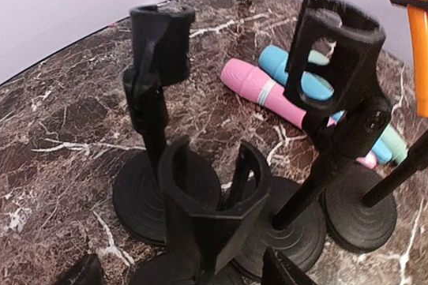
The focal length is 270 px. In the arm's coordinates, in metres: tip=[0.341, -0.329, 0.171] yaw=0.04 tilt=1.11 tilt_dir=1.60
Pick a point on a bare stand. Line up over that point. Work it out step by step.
Bare stand: pixel (202, 227)
Spot straight below the gripper: (182, 268)
Gap right in the picture ≈ 0.005 m
Gap up in the picture ≈ 0.008 m
Picture right, in the arm's axes = (cos(yaw), sin(yaw)) = (cos(0.04), sin(0.04)) = (0.999, 0.040)
Picture up, in the arm's axes = (-sin(yaw), cos(yaw)) = (-0.040, 0.999)
Move = gap right × picture right + gap up × picture up = 0.005 × (0.999, 0.040) + 0.008 × (-0.040, 0.999) = (0.005, 0.008) m
New position = tip + move = (0.341, -0.329) + (0.005, 0.008) = (0.346, -0.321) m
Length of the move = √(0.005² + 0.008²) = 0.009 m
Lined up to begin with (within 0.02 m)? 0.009 < 0.02, so yes
